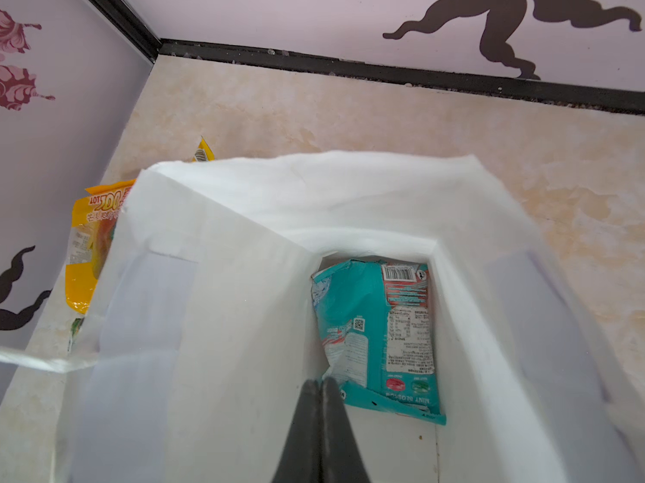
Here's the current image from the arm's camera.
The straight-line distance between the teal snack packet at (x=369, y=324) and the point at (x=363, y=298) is 25 mm.
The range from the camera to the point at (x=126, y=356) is 116 mm.
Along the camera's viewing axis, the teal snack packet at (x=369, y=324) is 295 mm out.
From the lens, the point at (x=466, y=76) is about 375 mm away.
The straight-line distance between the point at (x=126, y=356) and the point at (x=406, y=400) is 257 mm.
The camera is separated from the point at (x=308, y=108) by 410 mm.
